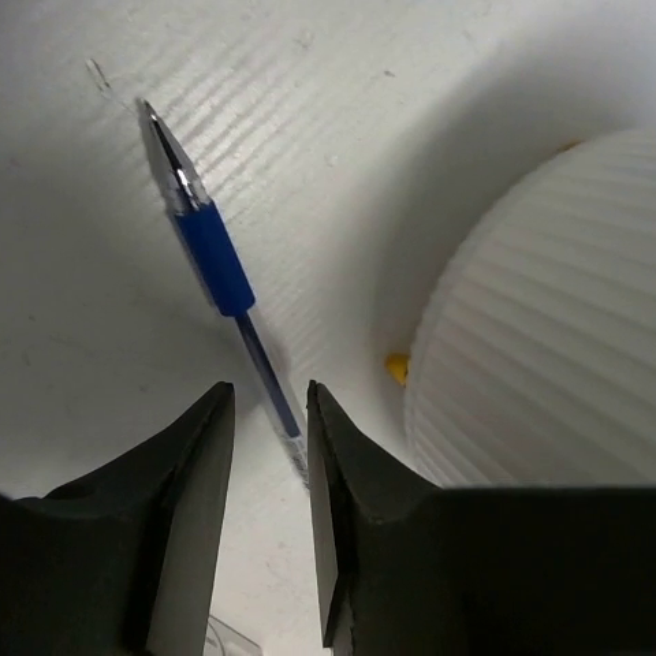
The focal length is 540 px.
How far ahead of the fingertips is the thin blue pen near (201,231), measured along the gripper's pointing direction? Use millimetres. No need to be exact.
21 mm
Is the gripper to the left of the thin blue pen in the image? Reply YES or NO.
NO
